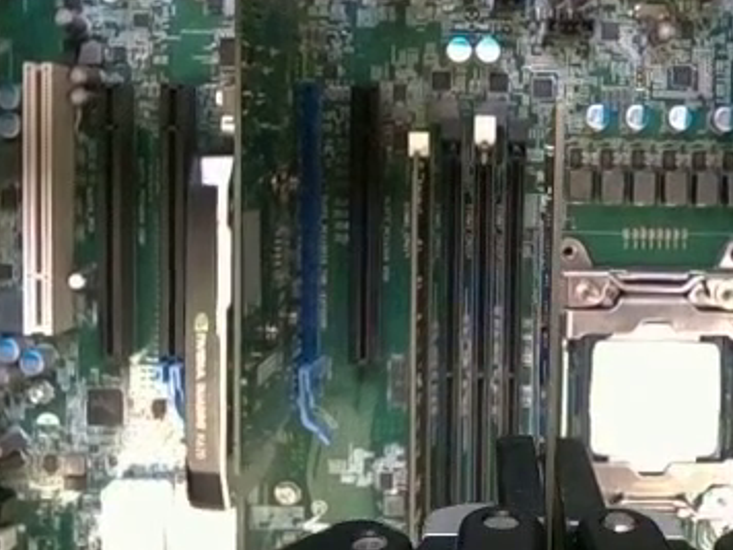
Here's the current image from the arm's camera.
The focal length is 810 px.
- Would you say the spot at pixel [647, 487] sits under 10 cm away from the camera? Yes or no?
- no
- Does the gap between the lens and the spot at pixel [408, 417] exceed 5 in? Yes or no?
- yes
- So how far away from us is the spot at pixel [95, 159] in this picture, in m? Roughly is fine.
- roughly 0.28 m
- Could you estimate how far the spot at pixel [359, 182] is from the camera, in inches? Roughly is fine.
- roughly 10 in
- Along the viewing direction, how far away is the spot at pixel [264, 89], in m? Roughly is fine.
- roughly 0.22 m
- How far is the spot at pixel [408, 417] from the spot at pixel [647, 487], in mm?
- roughly 82 mm
